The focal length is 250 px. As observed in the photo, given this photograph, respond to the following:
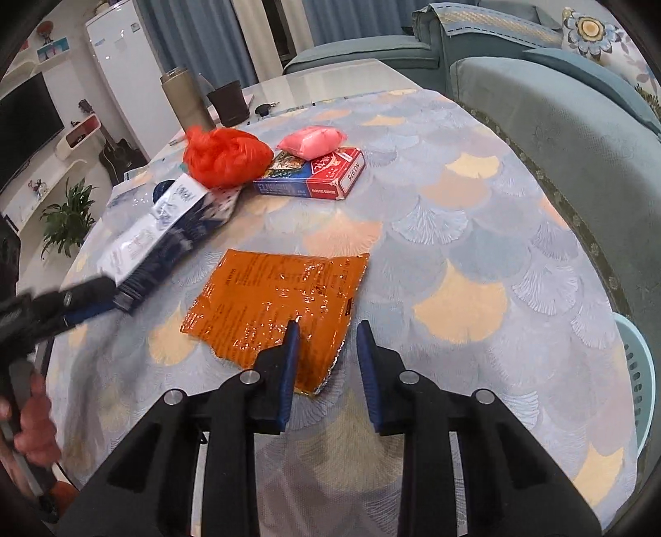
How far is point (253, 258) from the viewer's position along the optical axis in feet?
0.569

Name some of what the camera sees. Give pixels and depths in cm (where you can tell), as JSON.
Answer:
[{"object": "orange foil wrapper", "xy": [277, 305], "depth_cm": 14.4}, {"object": "dark cup", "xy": [229, 103], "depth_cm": 41.0}, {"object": "pink packet", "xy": [312, 140], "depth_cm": 19.9}, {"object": "teal sofa", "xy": [578, 136]}, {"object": "pale basket", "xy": [638, 371]}, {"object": "card box", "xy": [313, 175], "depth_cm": 20.2}]

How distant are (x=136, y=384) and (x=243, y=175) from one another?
19.8 centimetres

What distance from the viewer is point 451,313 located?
12.5cm

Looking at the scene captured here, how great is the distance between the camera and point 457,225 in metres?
0.159

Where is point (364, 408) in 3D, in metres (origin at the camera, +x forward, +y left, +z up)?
(0.106, -0.016, -0.066)

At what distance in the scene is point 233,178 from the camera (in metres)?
0.203

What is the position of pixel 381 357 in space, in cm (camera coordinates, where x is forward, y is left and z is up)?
(8.8, -1.9, -3.3)

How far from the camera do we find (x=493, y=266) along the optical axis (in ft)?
0.440

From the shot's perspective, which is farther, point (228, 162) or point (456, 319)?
point (228, 162)

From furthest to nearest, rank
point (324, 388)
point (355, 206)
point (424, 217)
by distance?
point (355, 206) > point (424, 217) > point (324, 388)

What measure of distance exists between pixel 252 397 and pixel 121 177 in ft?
7.357

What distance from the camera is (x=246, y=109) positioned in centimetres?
44.5

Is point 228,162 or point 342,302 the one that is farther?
point 228,162

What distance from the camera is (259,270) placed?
165mm

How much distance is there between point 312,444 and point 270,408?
5.5 centimetres

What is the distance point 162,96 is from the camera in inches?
51.50

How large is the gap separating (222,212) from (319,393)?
171 mm
